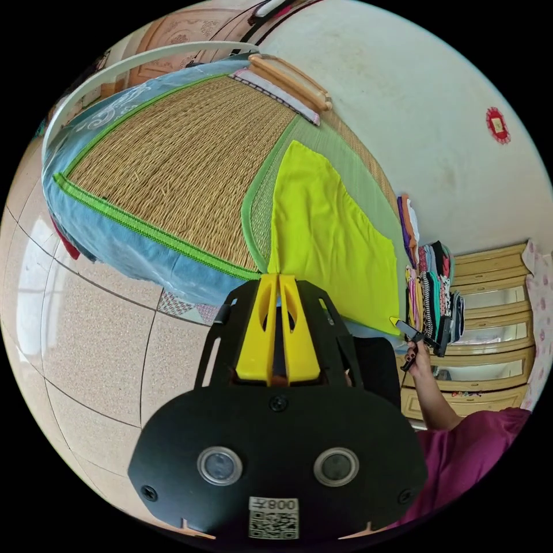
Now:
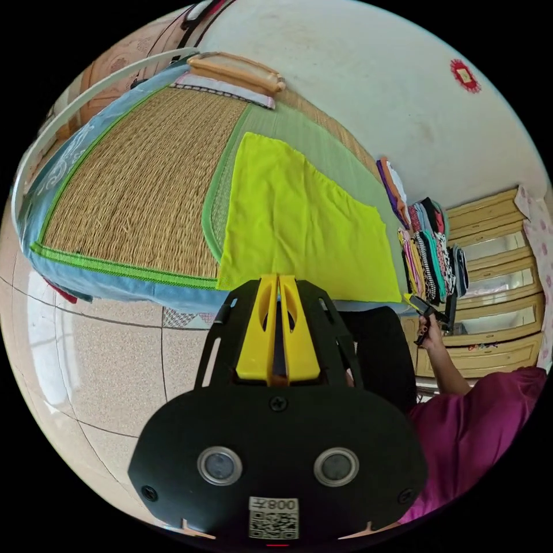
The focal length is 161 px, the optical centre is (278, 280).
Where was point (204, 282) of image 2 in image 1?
[231, 268]
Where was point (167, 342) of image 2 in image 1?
[157, 327]
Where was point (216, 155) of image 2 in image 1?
[264, 152]
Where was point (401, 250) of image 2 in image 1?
[405, 287]
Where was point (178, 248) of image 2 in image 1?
[213, 227]
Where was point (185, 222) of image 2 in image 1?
[225, 204]
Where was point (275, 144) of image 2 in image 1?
[317, 157]
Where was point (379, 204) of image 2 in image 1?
[394, 238]
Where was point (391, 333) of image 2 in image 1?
[386, 362]
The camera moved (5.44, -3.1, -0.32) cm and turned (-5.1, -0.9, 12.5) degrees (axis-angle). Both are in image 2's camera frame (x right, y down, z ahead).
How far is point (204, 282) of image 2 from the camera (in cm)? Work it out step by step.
Same point in image 1: (231, 268)
Lens distortion: too large to triangulate
Estimated depth ~ 28.0 cm
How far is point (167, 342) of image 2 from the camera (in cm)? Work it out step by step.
Same point in image 1: (157, 327)
Lens distortion: too large to triangulate
Estimated depth ~ 81.2 cm
